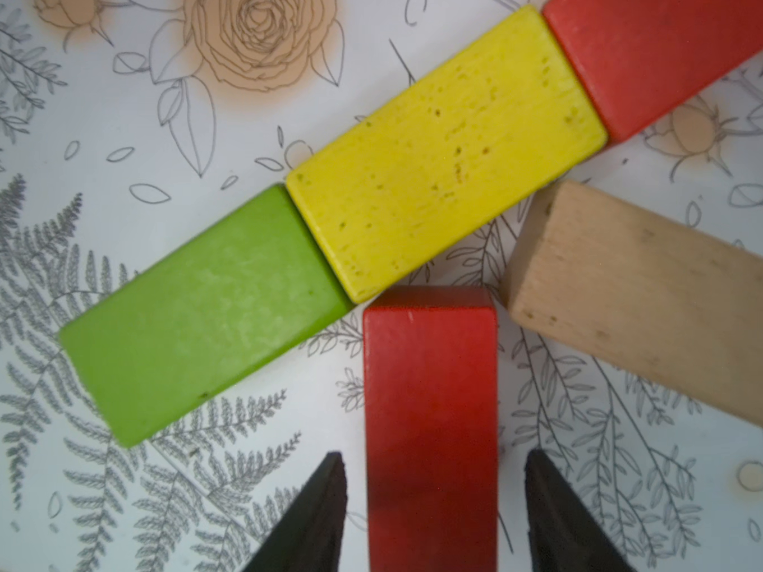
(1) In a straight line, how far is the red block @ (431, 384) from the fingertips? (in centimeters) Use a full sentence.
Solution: The distance separating the red block @ (431, 384) from the fingertips is 2.9 cm.
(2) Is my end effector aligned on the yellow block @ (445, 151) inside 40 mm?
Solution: No
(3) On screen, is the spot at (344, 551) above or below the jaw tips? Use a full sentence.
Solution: The spot at (344, 551) appears below the jaw tips in the shot.
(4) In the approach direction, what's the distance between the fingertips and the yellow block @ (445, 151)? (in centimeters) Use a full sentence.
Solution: Counting only the direction the gripper points, the yellow block @ (445, 151) is ahead of the jaw tips by 1.5 cm.
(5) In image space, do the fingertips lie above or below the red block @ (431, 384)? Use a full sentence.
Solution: The fingertips appear below the red block @ (431, 384) in the image.
